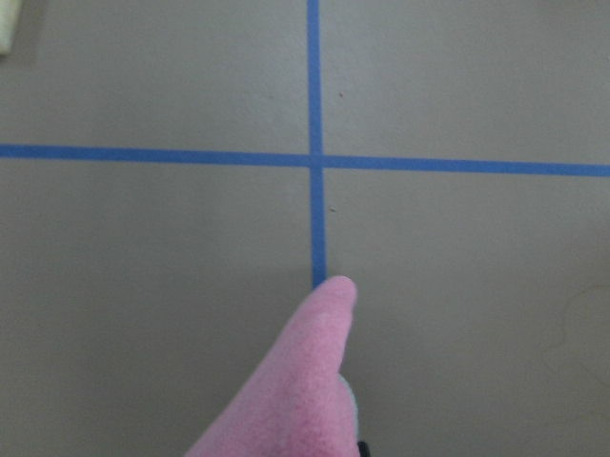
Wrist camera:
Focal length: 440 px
Input: Less than 20 cm from the camera: is that where the spot at (67, 314) is? Yes or no?
Output: no
Input: From where this photo was taken, how far away is the spot at (152, 230)? (Unit: cm)
Output: The depth is 30.2 cm.
Input: ok so the spot at (91, 399) and the spot at (552, 118), which one is further away from the camera in this shot
Output: That's the spot at (552, 118).
Input: I'd like to know the distance between the spot at (152, 230) and the spot at (334, 268). (Unit: cm)
Output: approx 12.8 cm
